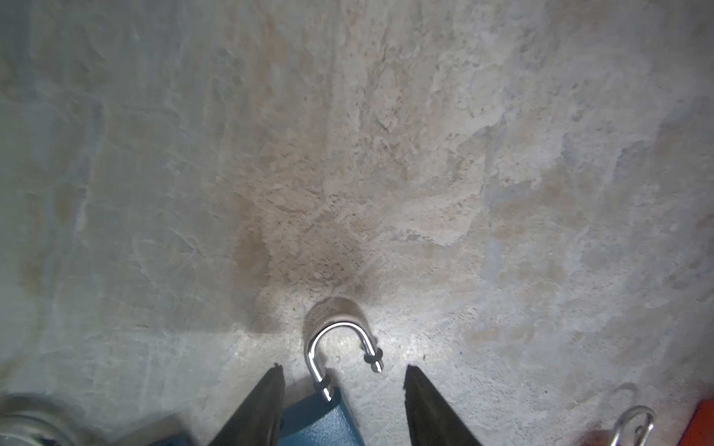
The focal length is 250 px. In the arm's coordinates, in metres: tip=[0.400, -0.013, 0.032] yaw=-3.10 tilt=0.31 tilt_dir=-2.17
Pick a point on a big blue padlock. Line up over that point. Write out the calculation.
Big blue padlock: at (318, 423)
Where the gripper would land: (332, 340)
Offset right in the picture ≈ -0.008 m
Offset up in the picture ≈ -0.029 m
Picture right, in the arm's axes = (cos(yaw), sin(yaw)) = (cos(-3.10), sin(-3.10)) = (-0.999, -0.042)
Picture up, in the arm's axes = (-sin(yaw), cos(yaw)) = (0.042, -0.999)
Move = offset right · picture right + offset up · picture up = -0.008 · (-0.999, -0.042) + (-0.029) · (0.042, -0.999) = (0.007, 0.029) m
New position = tip + move = (0.400, -0.013) + (0.007, 0.029) = (0.407, 0.016) m
Length of the move = √(0.007² + 0.029²) = 0.030 m
Already lined up (within 0.02 m)? 0.030 ≥ 0.02, so no
